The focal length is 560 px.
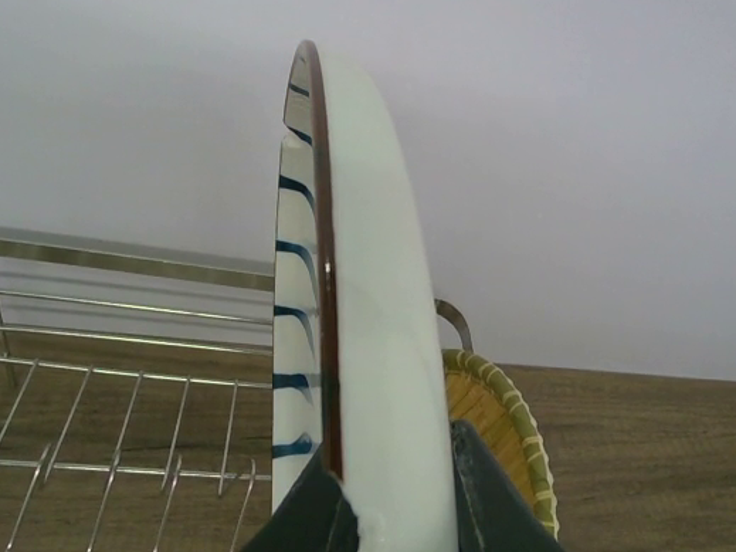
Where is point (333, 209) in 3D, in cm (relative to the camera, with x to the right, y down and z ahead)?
(-0.5, -0.9, 7.7)

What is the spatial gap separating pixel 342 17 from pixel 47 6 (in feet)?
0.388

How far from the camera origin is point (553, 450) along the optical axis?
419mm

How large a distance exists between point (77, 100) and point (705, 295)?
16.74 inches

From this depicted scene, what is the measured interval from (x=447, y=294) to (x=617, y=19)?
0.673 ft

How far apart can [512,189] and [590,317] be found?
0.161 meters

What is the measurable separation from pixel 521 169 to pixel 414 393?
0.253m

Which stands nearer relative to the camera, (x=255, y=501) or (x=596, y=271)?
(x=255, y=501)

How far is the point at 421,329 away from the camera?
2.88 inches

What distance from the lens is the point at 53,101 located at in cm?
25.6

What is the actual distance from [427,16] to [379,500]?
0.709ft

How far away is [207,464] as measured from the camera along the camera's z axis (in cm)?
35.5

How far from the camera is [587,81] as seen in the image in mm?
256

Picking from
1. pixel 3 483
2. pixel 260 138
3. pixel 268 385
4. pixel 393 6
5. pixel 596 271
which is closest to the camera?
pixel 393 6

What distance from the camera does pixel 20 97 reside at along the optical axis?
25.3 cm

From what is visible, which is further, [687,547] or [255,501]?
[687,547]

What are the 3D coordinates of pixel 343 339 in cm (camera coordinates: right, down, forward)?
(-0.3, 0.8, 7.0)

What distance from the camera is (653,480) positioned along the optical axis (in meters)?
0.420

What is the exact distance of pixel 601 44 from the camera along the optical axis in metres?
0.242

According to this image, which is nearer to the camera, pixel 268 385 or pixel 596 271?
pixel 596 271

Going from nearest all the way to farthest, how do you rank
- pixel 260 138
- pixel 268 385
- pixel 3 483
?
pixel 260 138
pixel 3 483
pixel 268 385

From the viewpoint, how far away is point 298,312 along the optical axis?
0.719ft

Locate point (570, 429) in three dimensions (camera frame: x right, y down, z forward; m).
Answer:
(0.161, 0.121, 0.435)
